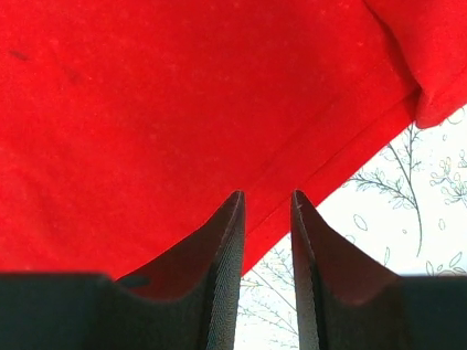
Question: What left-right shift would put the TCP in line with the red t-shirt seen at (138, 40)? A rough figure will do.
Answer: Left: 6cm.

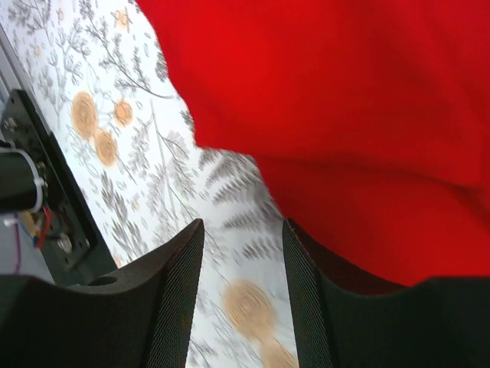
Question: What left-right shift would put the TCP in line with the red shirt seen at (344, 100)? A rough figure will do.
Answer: Right: 4cm.

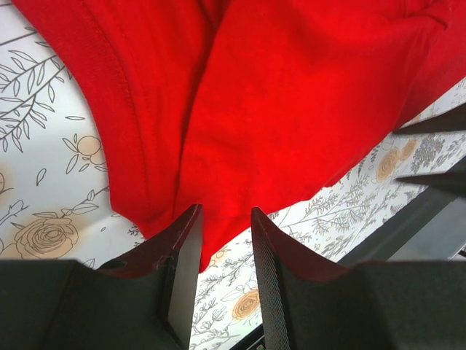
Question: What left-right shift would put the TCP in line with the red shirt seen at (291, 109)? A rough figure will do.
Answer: Right: 4cm.

